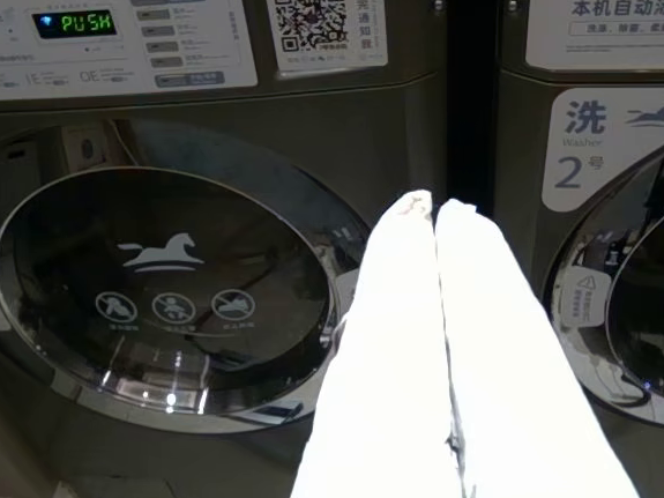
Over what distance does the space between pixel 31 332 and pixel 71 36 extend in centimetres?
46.2

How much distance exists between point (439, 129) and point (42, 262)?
49.6 centimetres

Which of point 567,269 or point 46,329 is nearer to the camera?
point 567,269

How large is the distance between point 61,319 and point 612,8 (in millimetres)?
742

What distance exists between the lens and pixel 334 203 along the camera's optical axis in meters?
0.81

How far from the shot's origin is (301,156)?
2.511 feet

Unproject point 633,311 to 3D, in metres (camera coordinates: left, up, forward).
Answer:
(-0.358, -0.074, 0.889)

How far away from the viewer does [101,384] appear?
1055mm

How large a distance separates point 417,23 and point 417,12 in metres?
0.01

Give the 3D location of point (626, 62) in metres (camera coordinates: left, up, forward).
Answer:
(-0.257, 0.163, 0.659)

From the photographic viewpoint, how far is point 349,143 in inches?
29.66

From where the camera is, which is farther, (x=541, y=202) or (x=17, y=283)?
(x=17, y=283)

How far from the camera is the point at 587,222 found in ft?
2.60

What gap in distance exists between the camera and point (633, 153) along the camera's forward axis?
726 mm

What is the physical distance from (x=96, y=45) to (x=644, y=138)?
1.670 ft

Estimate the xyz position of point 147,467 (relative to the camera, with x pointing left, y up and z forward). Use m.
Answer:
(0.294, -0.347, 1.204)

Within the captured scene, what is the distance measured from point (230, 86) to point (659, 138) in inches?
15.97

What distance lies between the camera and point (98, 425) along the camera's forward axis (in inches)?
44.42

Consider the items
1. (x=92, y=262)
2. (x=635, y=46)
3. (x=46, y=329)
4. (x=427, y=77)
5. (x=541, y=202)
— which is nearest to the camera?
(x=635, y=46)

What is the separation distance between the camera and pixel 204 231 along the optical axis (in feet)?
2.82

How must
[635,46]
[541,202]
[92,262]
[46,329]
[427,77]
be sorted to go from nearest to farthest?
[635,46]
[427,77]
[541,202]
[92,262]
[46,329]

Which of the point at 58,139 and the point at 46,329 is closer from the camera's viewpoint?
the point at 58,139

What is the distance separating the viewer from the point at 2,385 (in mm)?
1090
